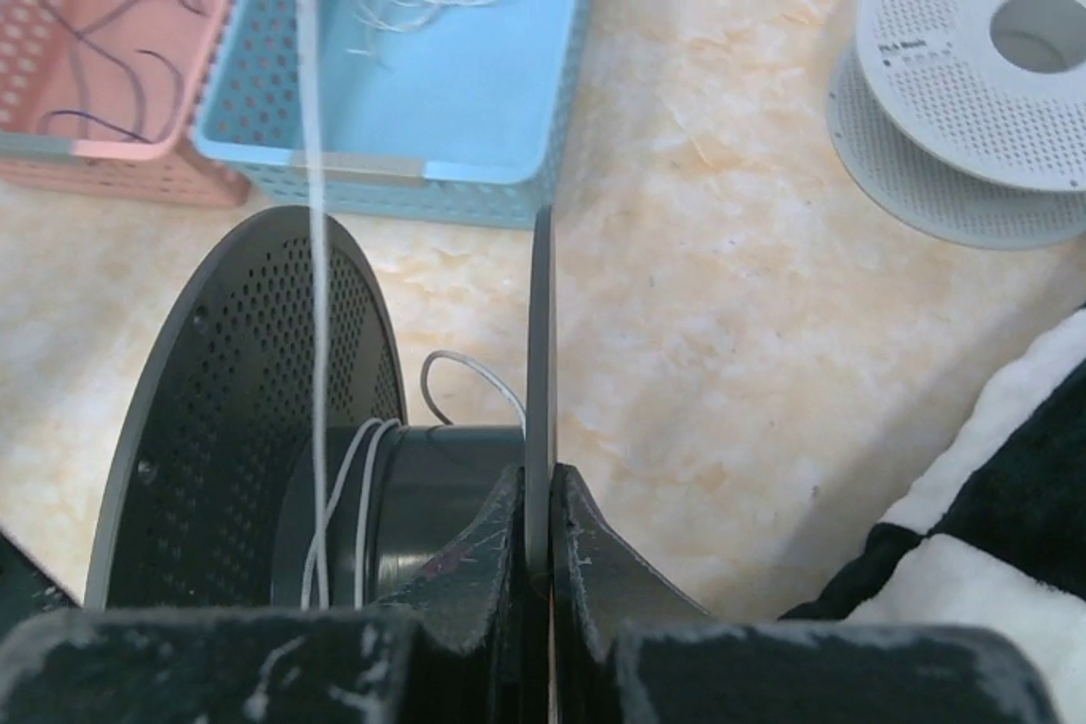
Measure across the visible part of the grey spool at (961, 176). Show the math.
Physical size ≈ 16.6 cm
Edge pixels: (827, 108), (1076, 235)
Size in pixels = sqrt((1076 - 827)^2 + (235 - 108)^2) = 280 px
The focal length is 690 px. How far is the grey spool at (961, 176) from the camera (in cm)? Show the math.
Distance = focal length * physical size / size in pixels = 690 * 16.6 / 280 = 40.9 cm
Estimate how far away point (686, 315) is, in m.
0.420
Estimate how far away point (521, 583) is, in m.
0.085
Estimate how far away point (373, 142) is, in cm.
47.6
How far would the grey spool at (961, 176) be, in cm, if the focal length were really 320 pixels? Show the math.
Distance = focal length * physical size / size in pixels = 320 * 16.6 / 280 = 19.0 cm
